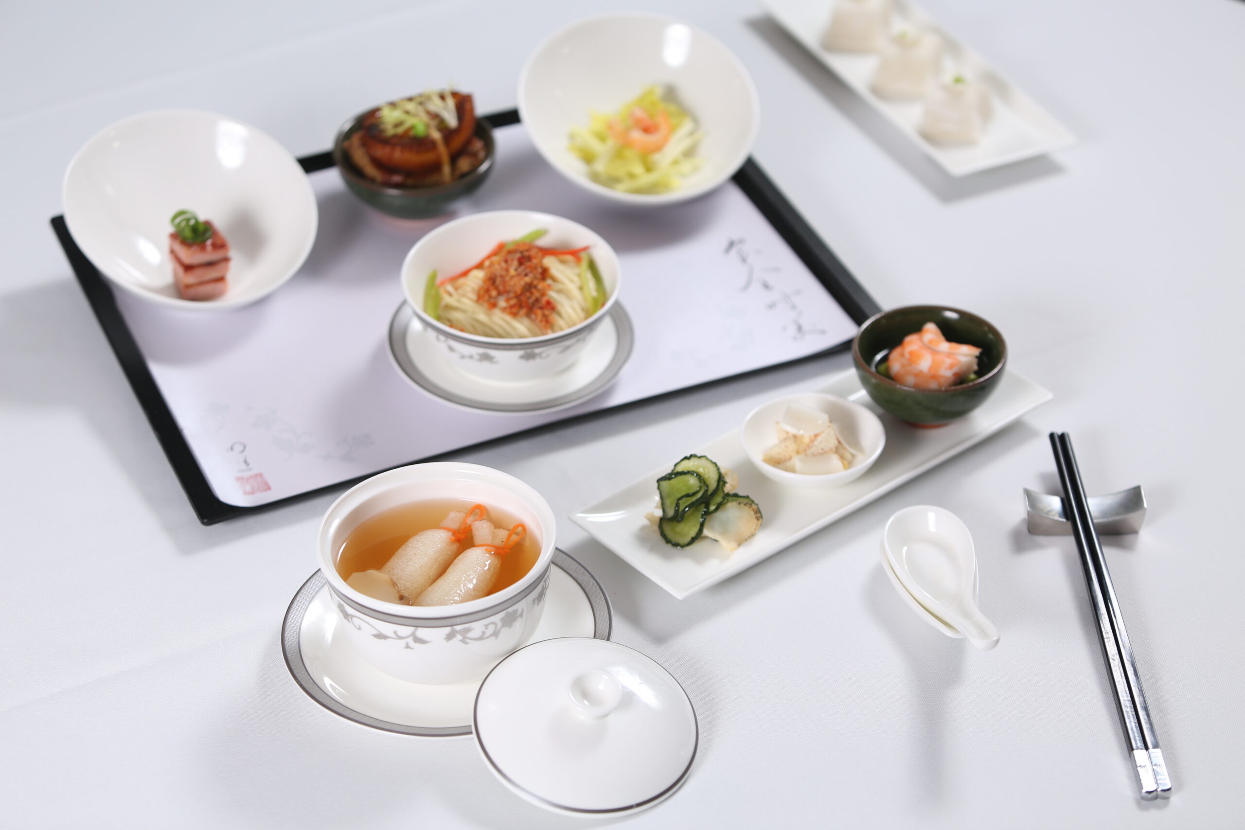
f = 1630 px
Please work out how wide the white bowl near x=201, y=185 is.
My estimate is 0.142 metres.
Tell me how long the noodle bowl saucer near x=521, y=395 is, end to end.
0.116 metres, roughly.
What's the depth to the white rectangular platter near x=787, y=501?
It's about 0.773 metres away.
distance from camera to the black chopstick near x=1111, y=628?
0.726 metres or so.
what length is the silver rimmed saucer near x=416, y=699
Best guess, 0.136 metres.
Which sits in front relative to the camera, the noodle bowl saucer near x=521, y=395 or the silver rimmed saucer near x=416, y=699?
That's the silver rimmed saucer.
